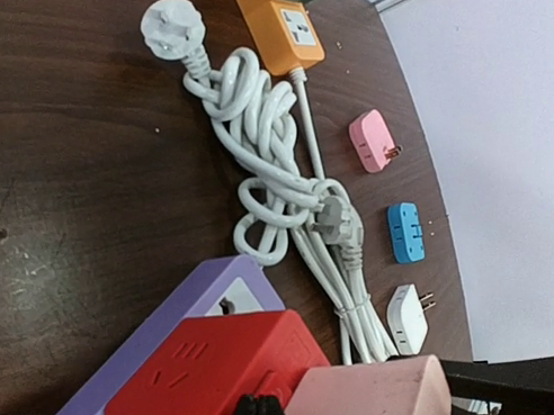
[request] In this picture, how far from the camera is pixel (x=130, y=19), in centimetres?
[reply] 20.4cm
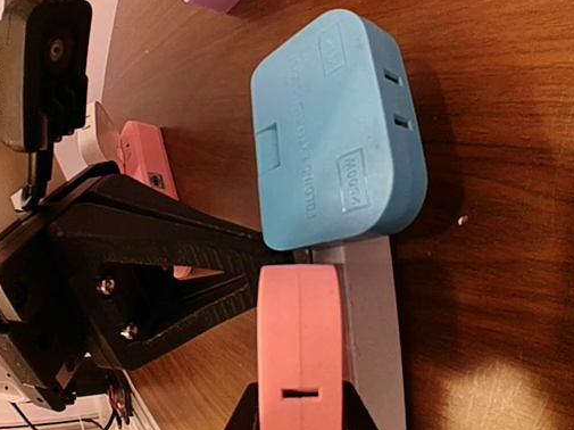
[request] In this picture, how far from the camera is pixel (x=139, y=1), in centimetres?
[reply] 45.5cm
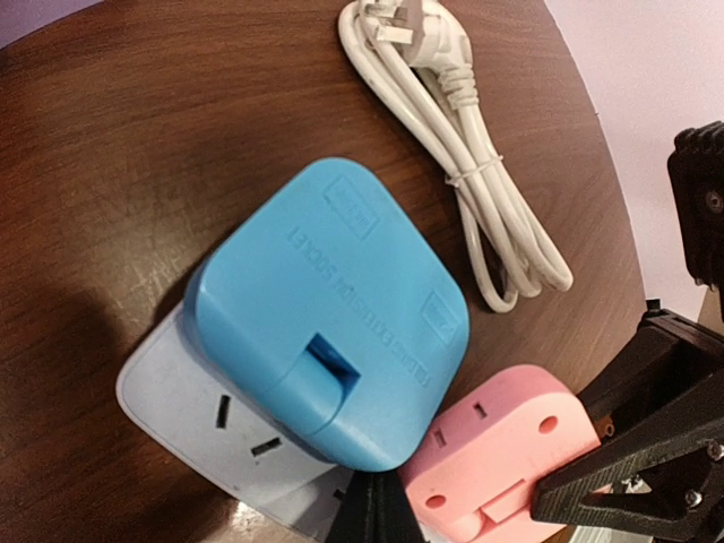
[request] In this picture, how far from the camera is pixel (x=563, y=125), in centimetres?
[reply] 30.2cm
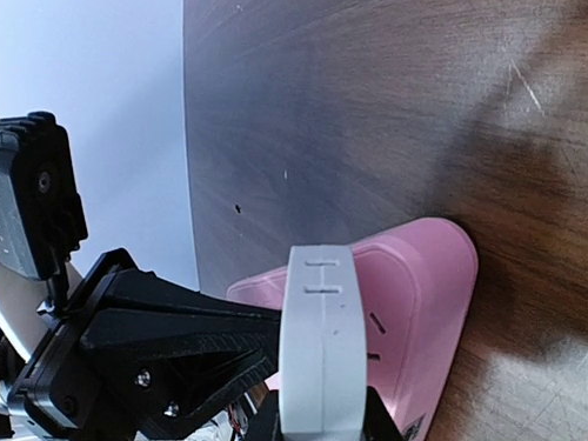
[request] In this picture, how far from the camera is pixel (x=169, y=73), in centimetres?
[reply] 57.0cm
